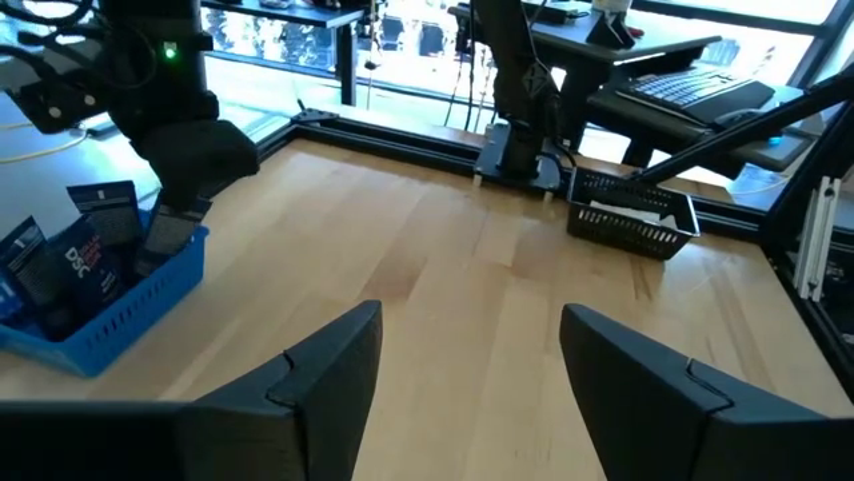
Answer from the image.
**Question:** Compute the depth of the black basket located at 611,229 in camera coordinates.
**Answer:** about 53.5 cm

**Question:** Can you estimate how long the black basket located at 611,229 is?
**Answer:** about 17.1 cm

